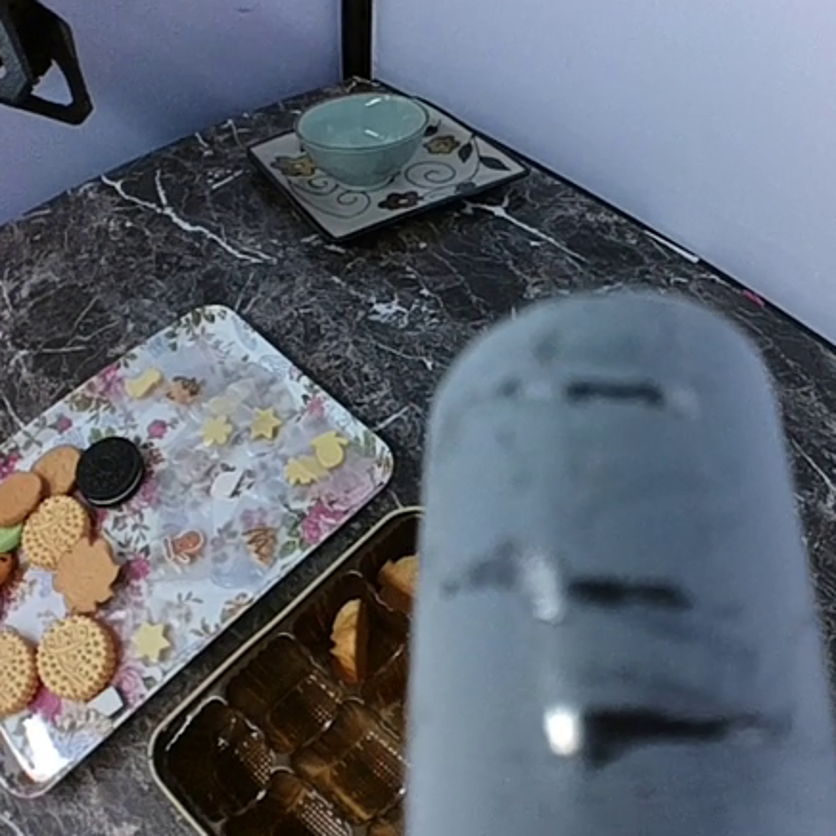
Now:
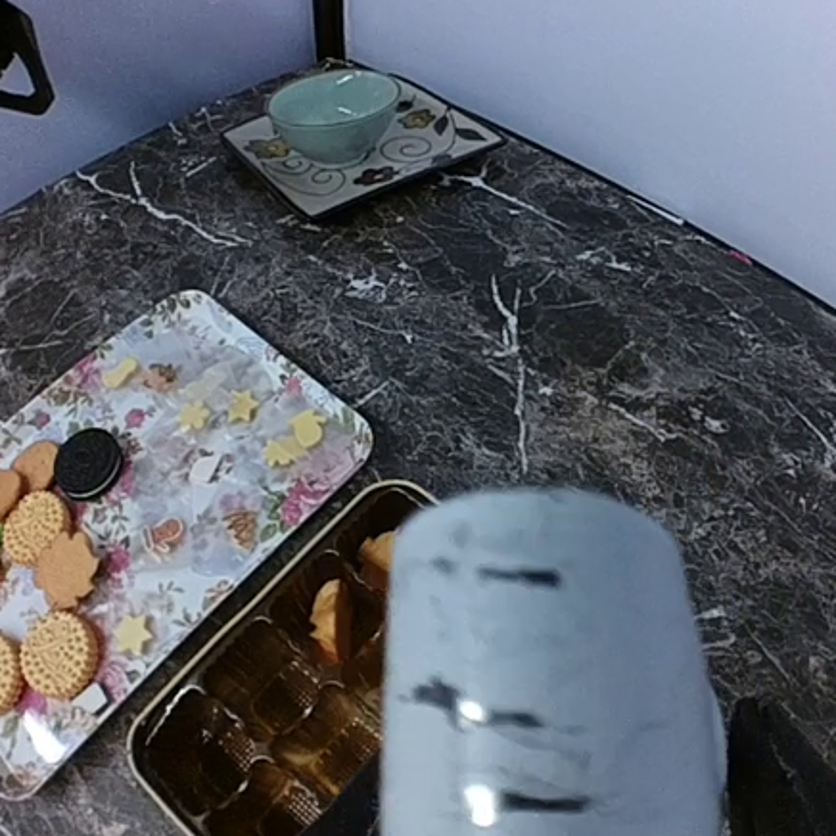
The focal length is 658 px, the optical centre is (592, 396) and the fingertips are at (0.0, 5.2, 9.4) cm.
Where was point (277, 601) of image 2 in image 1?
[300, 618]
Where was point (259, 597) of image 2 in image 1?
[284, 613]
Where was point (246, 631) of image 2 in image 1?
[269, 646]
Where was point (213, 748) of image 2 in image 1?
[229, 757]
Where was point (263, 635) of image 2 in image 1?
[285, 650]
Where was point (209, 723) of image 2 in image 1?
[226, 732]
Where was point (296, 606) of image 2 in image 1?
[317, 623]
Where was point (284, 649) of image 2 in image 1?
[304, 663]
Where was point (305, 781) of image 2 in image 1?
[321, 791]
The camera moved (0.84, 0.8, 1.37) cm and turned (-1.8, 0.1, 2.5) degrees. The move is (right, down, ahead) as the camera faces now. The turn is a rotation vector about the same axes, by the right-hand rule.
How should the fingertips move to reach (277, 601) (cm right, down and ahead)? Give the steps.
In image 1: (300, 618)
Lens distortion: too large to triangulate
Estimated depth ≈ 24.9 cm
Right of the camera ≈ -13.4 cm
Down from the camera ≈ 8.7 cm
From the fingertips = (right, down, depth) − fingertips = (-13.4, 8.7, 24.9) − (0.0, 5.2, 9.4) = (-13.4, 3.5, 15.5) cm
Would the fingertips close on that exact spot? no
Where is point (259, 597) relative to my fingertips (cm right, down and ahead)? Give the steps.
In image 1: (284, 613)
Lens distortion: too large to triangulate
Estimated depth ≈ 24.3 cm
Right of the camera ≈ -13.9 cm
Down from the camera ≈ 8.4 cm
From the fingertips = (right, down, depth) − fingertips = (-13.9, 8.4, 24.3) − (0.0, 5.2, 9.4) = (-13.9, 3.2, 14.9) cm
Would the fingertips close on that exact spot? no
